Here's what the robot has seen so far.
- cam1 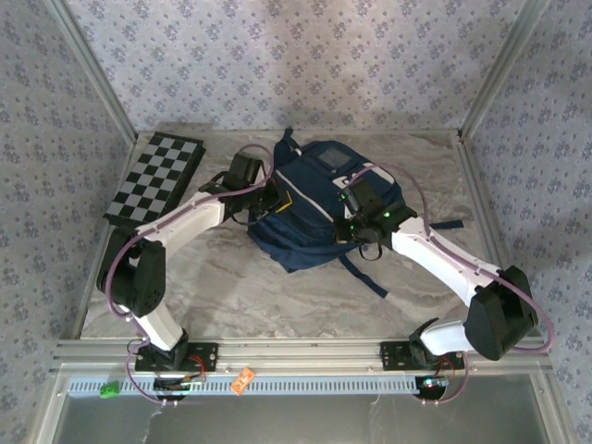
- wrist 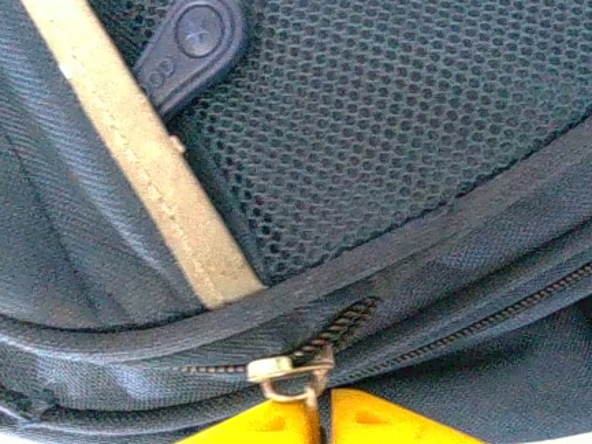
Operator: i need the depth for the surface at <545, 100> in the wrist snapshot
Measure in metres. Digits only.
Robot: 0.081
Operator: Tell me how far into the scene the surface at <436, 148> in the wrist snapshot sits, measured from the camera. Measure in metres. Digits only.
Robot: 0.083
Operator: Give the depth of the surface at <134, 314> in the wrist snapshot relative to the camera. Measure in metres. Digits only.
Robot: 0.091
